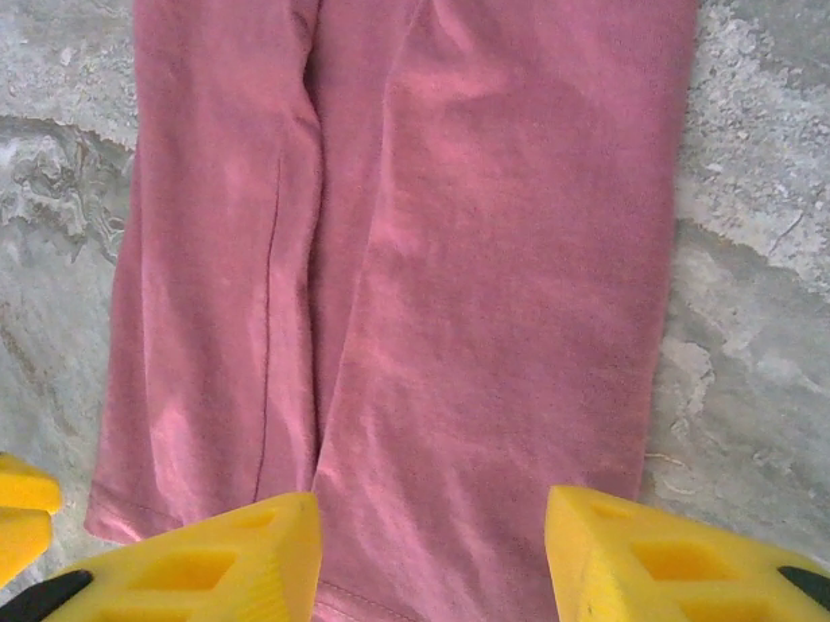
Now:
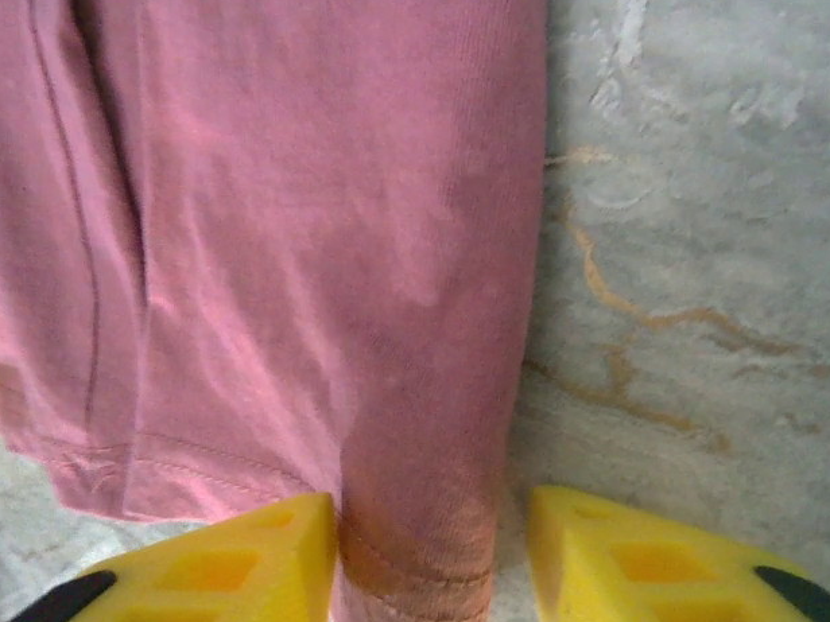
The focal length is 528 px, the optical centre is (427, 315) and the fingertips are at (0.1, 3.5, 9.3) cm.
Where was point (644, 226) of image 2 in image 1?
[697, 509]
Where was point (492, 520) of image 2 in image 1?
out of view
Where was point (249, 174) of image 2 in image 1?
[426, 405]
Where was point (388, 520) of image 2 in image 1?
out of view
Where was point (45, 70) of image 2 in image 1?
[267, 289]
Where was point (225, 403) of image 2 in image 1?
[372, 560]
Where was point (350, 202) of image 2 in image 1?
[506, 449]
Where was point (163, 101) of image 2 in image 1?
[364, 337]
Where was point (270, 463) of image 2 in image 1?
[407, 616]
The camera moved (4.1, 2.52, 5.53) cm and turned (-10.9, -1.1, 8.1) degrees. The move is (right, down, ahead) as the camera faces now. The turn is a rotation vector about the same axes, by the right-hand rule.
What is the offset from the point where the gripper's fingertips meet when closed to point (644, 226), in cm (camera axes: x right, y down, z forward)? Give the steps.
In image 1: (697, 509)
Lens distortion: small
Corrected for the turn = (697, 509) rotated by (10.9, 1.1, -8.1) degrees = (715, 364)
Disparity in y = 364 − 226 = 138 px
Pixels from centre = 364 − 315 = 49 px
Depth = (focal length × move down − pixels from centre × move ahead) / disparity = (528 × 2.52 − 49 × 5.53) / 138 = (1330.56 − 270.97) / 138 = 1059.59 / 138 = 7.7 cm
Right of the camera = (x − centre x) × depth / focal length = (644 − 427) × 7.7 / 528 = 3.2 cm
Down from the camera = (y − centre y) × depth / focal length = (226 − 315) × 7.7 / 528 = -1.3 cm
From the fingertips = (right, down, depth) − fingertips = (3.2, -1.3, 7.7) − (0.1, 3.5, 9.3) = (3.1, -4.8, -1.6) cm
Between the fingers? no
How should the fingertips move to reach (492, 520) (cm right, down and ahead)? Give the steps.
In image 1: out of view, so can't triangulate
Depth by eye ≈ 8.5 cm
Right of the camera = (x − centre x) × depth / focal length = (492 − 427) × 8.5 / 528 = 1.0 cm
Down from the camera = (y − centre y) × depth / focal length = (520 − 315) × 8.5 / 528 = 3.3 cm
From the fingertips = (right, down, depth) − fingertips = (1.0, 3.3, 8.5) − (0.1, 3.5, 9.3) = (0.9, -0.2, -0.8) cm
Between the fingers? yes
